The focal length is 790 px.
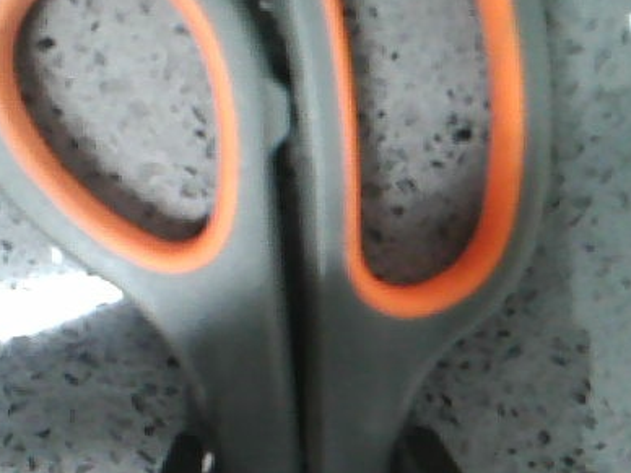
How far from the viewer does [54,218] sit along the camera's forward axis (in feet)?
0.349

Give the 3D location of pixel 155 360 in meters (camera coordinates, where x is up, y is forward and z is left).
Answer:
(-0.020, 0.124, 0.025)

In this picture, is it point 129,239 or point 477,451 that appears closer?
point 129,239

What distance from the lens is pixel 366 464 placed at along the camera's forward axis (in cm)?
10.8

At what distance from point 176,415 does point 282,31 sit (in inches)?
2.40

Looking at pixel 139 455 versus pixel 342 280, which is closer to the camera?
pixel 342 280

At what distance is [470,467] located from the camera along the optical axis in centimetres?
13.1

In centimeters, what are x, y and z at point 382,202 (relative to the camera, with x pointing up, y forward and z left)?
(0.5, 12.0, -1.0)

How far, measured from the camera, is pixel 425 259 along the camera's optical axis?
0.396 feet

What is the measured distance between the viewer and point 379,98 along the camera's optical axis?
0.389 ft

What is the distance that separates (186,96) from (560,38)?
0.056 m

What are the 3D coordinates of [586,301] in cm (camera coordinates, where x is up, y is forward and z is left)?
(-1.0, 12.7, -4.3)

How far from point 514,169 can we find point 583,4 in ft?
0.100

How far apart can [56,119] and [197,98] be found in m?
0.021

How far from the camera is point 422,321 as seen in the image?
0.107 metres

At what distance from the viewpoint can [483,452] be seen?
131 millimetres

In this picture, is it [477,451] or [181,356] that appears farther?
[477,451]

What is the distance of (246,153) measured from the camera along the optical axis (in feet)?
0.338

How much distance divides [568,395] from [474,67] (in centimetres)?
5.5

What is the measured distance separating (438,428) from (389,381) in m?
0.026

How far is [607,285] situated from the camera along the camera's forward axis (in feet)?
0.418
